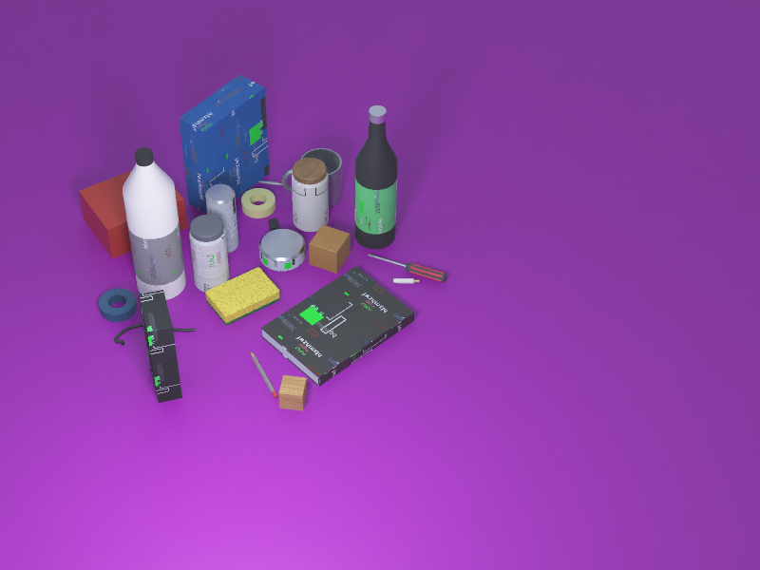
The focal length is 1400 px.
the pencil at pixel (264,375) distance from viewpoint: 2.4 m
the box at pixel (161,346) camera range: 2.3 m
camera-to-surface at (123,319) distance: 2.5 m
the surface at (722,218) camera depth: 2.7 m
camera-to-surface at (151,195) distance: 2.3 m
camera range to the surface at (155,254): 2.4 m
